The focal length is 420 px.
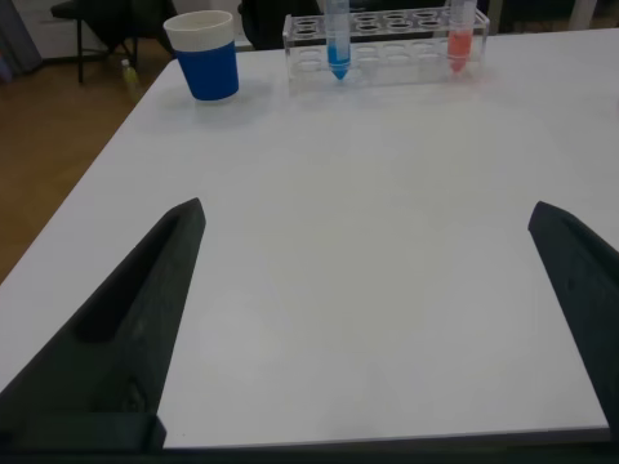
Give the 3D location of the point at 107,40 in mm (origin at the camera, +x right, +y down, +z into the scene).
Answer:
(-1254, -1195, 2653)

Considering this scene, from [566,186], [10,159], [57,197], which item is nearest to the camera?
[566,186]

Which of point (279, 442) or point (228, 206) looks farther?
point (228, 206)

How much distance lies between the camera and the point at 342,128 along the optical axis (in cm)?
44.5

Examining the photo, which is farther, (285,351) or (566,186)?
(566,186)

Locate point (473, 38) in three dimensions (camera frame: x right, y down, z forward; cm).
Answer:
(20.9, -24.7, 51.4)

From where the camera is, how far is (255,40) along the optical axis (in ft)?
4.378

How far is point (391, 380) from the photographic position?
0.233 m

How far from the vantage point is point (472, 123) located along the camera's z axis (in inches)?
17.01

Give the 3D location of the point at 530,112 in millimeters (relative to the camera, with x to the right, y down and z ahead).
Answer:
(241, -130, 437)

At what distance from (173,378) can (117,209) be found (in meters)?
0.188

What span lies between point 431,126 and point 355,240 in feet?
0.619

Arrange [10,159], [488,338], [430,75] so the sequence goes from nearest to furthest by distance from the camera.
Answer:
1. [488,338]
2. [430,75]
3. [10,159]

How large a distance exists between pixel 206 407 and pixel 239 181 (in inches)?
8.38

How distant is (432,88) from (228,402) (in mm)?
427

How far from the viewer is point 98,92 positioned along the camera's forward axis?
2.460m

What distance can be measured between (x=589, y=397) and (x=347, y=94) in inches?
15.78

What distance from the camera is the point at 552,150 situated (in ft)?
1.254

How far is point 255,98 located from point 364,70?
0.462 ft

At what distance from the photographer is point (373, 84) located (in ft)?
1.698

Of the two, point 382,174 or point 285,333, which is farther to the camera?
point 382,174

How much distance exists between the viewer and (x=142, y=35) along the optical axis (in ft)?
8.457

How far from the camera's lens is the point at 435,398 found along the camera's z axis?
0.222 metres
